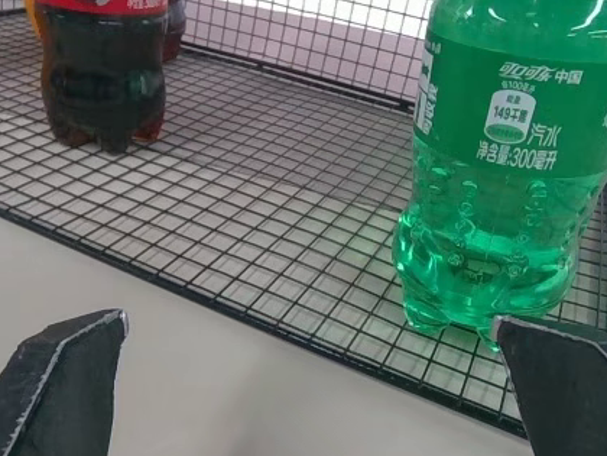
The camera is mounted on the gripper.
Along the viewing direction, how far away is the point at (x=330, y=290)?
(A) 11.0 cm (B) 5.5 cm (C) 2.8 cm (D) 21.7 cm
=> (D)
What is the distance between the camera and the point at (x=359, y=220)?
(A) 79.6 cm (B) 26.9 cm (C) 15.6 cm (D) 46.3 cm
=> (B)
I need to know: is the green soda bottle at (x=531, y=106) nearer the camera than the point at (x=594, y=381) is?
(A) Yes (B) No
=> (B)
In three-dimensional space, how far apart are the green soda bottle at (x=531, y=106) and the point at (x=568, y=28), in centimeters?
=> 2.1 cm
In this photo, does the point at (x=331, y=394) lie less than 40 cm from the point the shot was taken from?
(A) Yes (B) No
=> (A)
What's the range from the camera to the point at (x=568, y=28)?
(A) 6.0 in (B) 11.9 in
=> (A)
